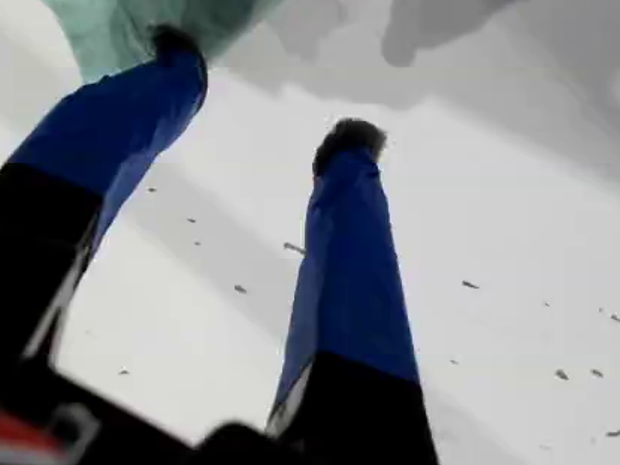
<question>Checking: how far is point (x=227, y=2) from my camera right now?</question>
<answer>about 16.5 cm</answer>
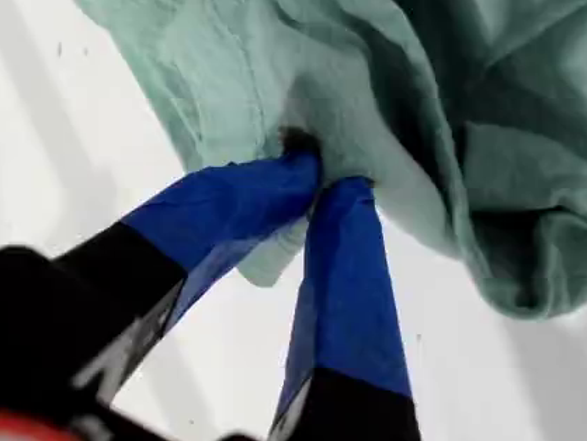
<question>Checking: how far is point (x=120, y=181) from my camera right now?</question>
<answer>about 40.2 cm</answer>
